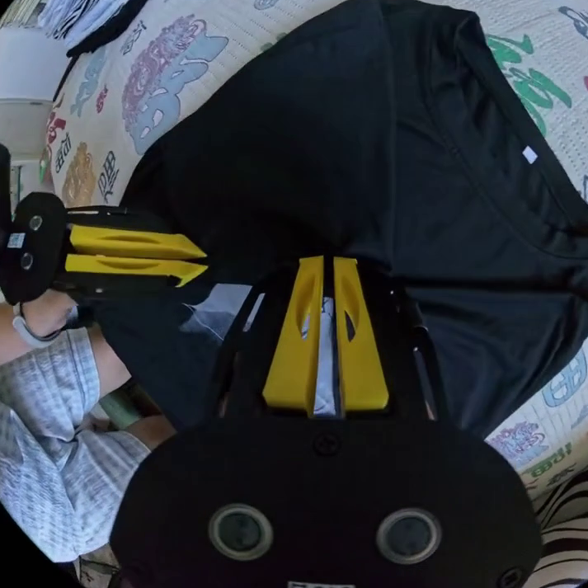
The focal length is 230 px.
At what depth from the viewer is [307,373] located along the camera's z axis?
0.07 m

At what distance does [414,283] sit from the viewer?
0.14m

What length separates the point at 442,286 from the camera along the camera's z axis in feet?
0.45

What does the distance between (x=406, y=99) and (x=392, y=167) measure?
4.9 cm

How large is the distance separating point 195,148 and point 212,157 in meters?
0.02

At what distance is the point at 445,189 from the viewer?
11.5 cm

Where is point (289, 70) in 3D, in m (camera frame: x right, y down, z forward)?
(-0.010, -0.160, 0.119)

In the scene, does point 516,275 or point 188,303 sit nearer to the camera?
point 516,275

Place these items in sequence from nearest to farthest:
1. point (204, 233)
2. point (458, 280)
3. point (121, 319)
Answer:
point (458, 280) → point (204, 233) → point (121, 319)

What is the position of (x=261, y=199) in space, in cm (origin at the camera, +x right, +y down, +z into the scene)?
(-2.6, -6.9, 16.2)

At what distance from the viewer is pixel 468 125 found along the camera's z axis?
0.304 ft

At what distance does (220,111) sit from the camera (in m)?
0.15

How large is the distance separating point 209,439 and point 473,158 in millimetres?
186

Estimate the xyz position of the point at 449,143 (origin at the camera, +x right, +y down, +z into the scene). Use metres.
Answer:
(0.096, -0.093, 0.103)

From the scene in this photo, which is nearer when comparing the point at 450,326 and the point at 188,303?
the point at 450,326

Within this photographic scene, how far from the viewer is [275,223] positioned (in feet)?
0.54

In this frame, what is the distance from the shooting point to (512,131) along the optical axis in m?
0.08

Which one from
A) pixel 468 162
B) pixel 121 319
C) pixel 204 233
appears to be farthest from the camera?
pixel 121 319

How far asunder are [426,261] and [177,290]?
228 mm

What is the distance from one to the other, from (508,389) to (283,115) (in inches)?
11.68

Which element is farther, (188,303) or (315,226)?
(188,303)

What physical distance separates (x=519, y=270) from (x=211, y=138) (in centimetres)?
26.0

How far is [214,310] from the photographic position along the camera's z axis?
0.713 ft
